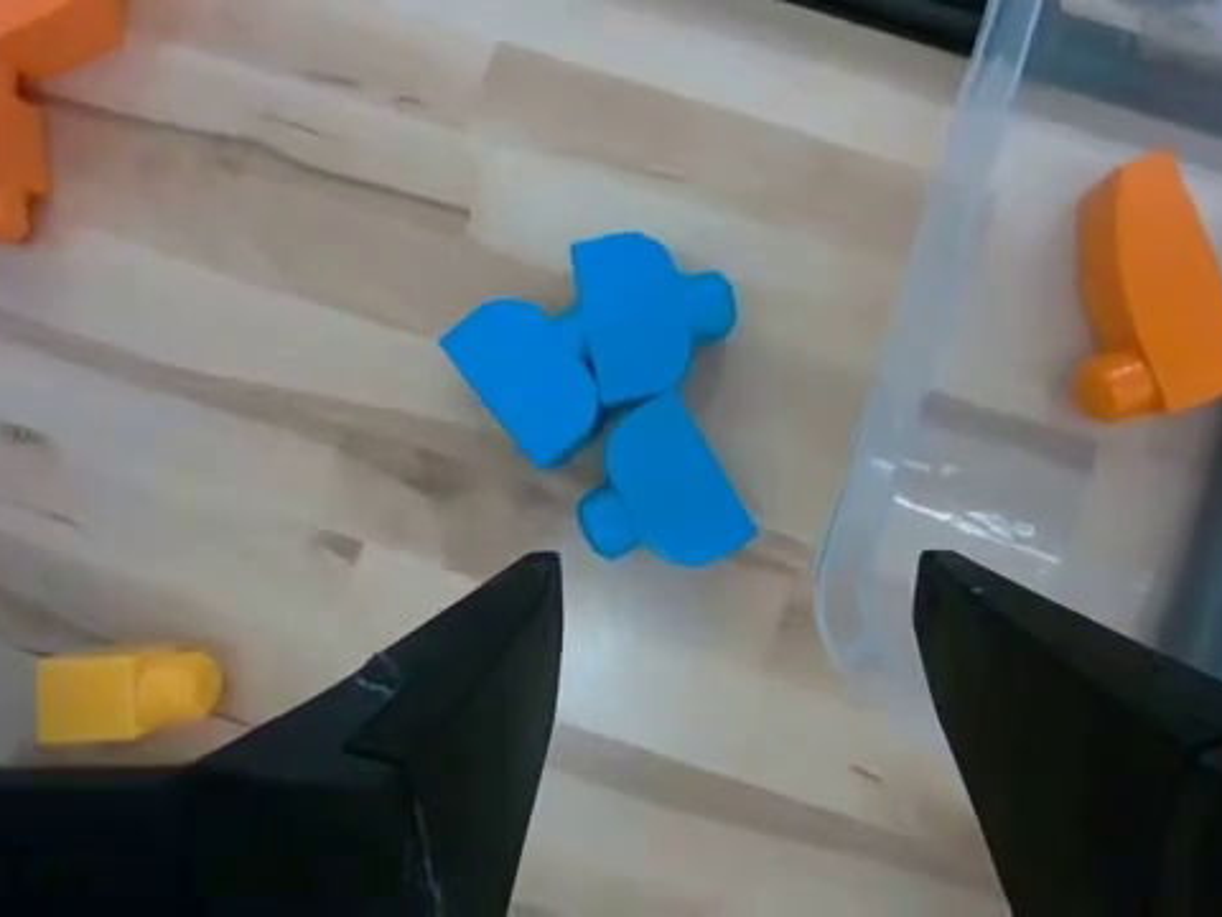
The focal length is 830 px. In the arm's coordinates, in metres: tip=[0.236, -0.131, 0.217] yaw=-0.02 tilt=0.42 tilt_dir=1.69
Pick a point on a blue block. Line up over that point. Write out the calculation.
Blue block: at (665, 505)
Spot straight below the gripper: (743, 533)
Offset right in the image ~ -0.028 m
Offset up in the image ~ 0.010 m
Image right, in the arm's axes = (cos(yaw), sin(yaw)) = (cos(-0.02), sin(-0.02)) = (1.000, -0.020)
Image up, in the arm's axes = (-sin(yaw), cos(yaw)) = (0.020, 1.000)
Move = offset right * image right + offset up * image up = -0.028 * (1.000, -0.020) + 0.010 * (0.020, 1.000) = (-0.028, 0.011) m
Target = tip + move = (0.236, -0.131) + (-0.028, 0.011) = (0.208, -0.120) m
Distance to move = sqrt((-0.028)**2 + 0.011**2) = 0.030 m
Lined up to begin with (within 0.02 m)? 0.030 >= 0.02, so no
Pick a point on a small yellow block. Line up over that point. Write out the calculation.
Small yellow block: at (110, 691)
Spot straight below the gripper: (743, 533)
Offset right in the image ~ -0.237 m
Offset up in the image ~ -0.061 m
Image right, in the arm's axes = (cos(yaw), sin(yaw)) = (cos(-0.02), sin(-0.02)) = (1.000, -0.020)
Image up, in the arm's axes = (-sin(yaw), cos(yaw)) = (0.020, 1.000)
Move = offset right * image right + offset up * image up = -0.237 * (1.000, -0.020) + (-0.061) * (0.020, 1.000) = (-0.238, -0.056) m
Target = tip + move = (0.236, -0.131) + (-0.238, -0.056) = (-0.002, -0.187) m
Distance to move = sqrt((-0.238)**2 + (-0.056)**2) = 0.244 m
Lined up to begin with (within 0.02 m)? 0.244 >= 0.02, so no
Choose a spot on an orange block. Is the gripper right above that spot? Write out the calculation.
Orange block: at (1174, 360)
Spot straight below the gripper: (743, 533)
Offset right in the image ~ 0.162 m
Offset up in the image ~ 0.064 m
Image right, in the arm's axes = (cos(yaw), sin(yaw)) = (cos(-0.02), sin(-0.02)) = (1.000, -0.020)
Image up, in the arm's axes = (-sin(yaw), cos(yaw)) = (0.020, 1.000)
Move = offset right * image right + offset up * image up = 0.162 * (1.000, -0.020) + 0.064 * (0.020, 1.000) = (0.163, 0.061) m
Target = tip + move = (0.236, -0.131) + (0.163, 0.061) = (0.399, -0.070) m
Distance to move = sqrt(0.163**2 + 0.061**2) = 0.174 m
Lined up (within 0.02 m)? 0.174 >= 0.02, so no
